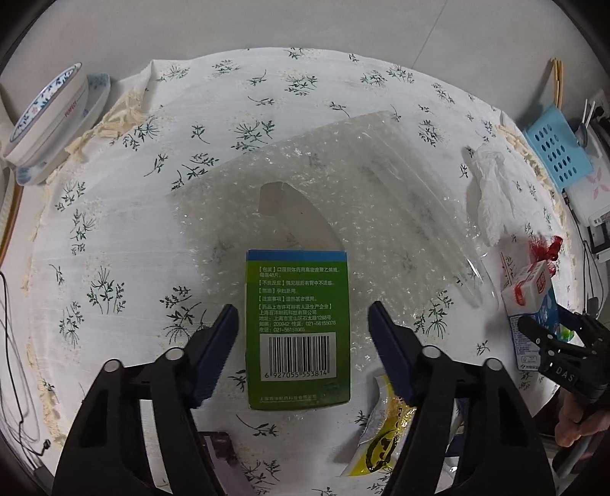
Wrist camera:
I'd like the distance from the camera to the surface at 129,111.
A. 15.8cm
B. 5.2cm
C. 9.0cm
A

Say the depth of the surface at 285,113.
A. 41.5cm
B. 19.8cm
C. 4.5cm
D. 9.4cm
B

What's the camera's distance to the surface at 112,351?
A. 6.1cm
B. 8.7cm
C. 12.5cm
C

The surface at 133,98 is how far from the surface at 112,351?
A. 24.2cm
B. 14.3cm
A

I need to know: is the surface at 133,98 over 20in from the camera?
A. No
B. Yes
A

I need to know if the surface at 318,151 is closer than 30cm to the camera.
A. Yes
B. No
A

